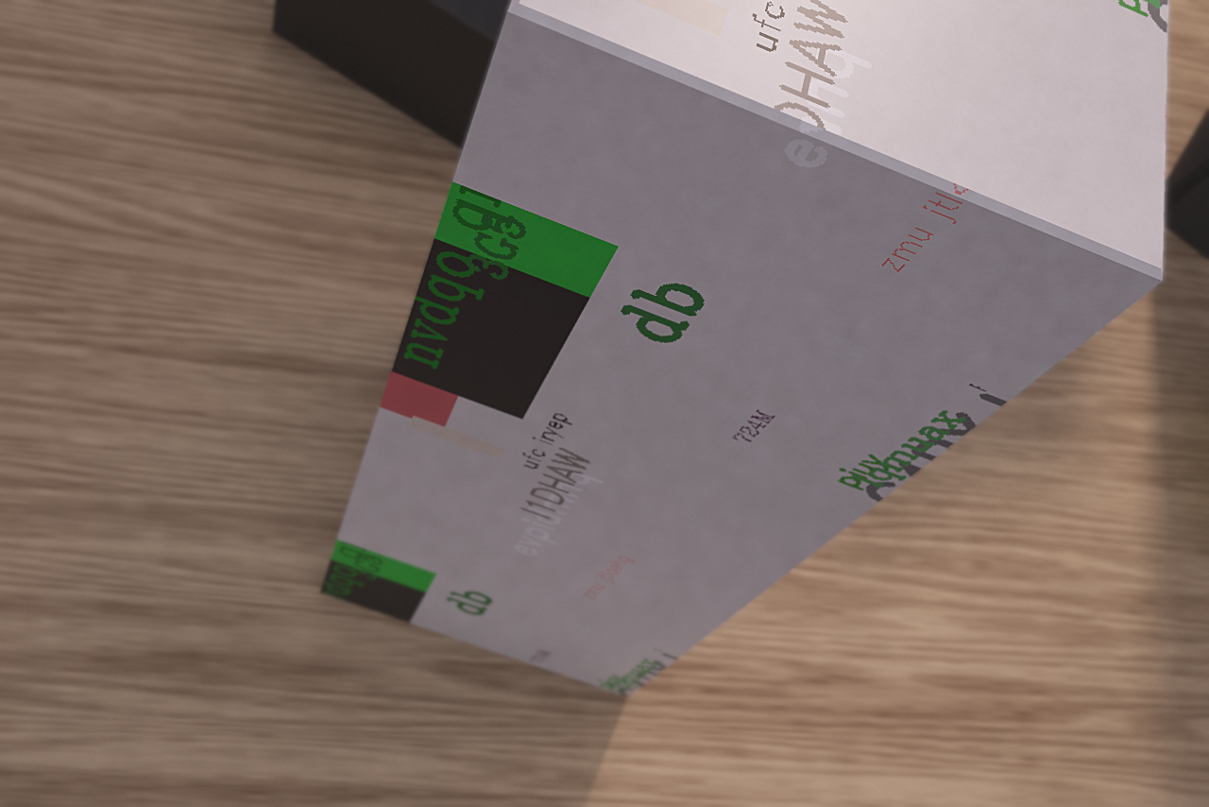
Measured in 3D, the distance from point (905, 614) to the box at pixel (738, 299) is 19.2 centimeters.
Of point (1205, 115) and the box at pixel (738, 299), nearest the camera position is the box at pixel (738, 299).
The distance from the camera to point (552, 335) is 17.4 centimeters.
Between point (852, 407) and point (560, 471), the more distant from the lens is point (560, 471).
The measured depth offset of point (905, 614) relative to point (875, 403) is 15.8 centimeters.
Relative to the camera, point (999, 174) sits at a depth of 13.5 centimeters.
